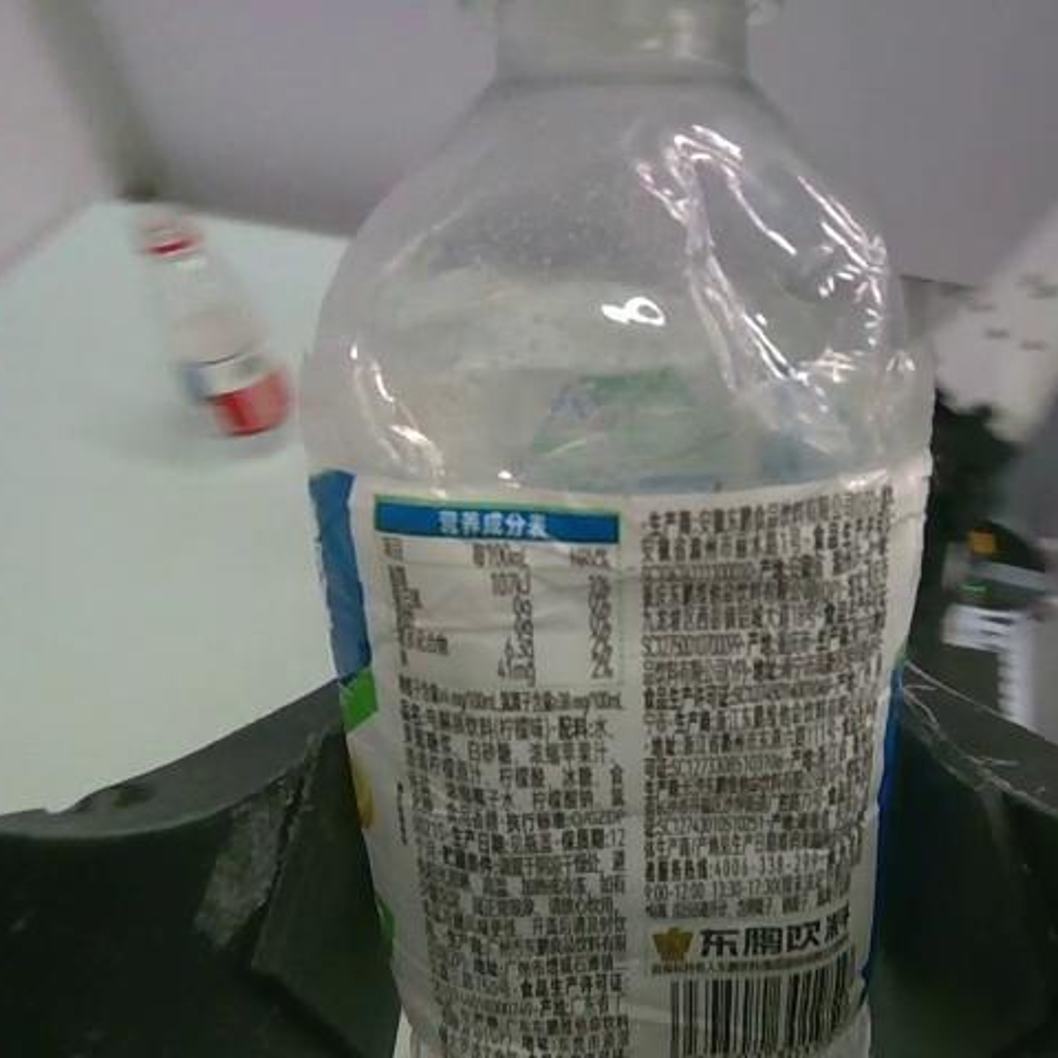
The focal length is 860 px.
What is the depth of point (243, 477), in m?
0.608
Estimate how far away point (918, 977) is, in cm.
9.6
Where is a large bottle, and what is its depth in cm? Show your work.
Position in the image: (618, 395)
Edges: (320, 528), (920, 528)
Apparent size = 920 - 320 = 600 px
Actual size ≈ 5.7 cm
Depth = focal length × actual size / apparent size = 860 × 5.7 / 600 = 8.2 cm
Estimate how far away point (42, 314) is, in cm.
71.2
